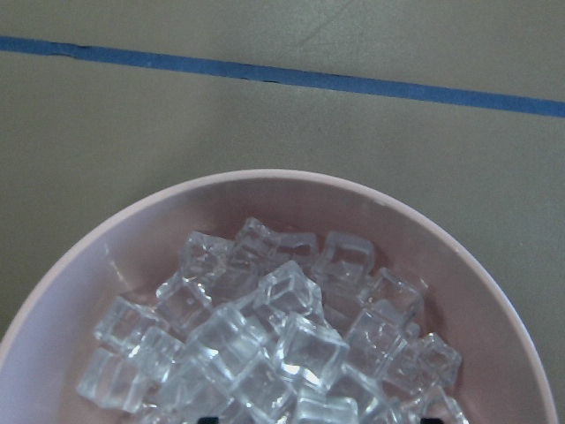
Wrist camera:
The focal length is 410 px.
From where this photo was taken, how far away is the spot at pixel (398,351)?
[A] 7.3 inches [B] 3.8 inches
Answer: A
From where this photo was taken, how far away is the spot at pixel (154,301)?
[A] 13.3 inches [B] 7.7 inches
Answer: B
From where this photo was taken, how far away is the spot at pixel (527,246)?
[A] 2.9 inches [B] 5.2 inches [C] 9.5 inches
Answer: C
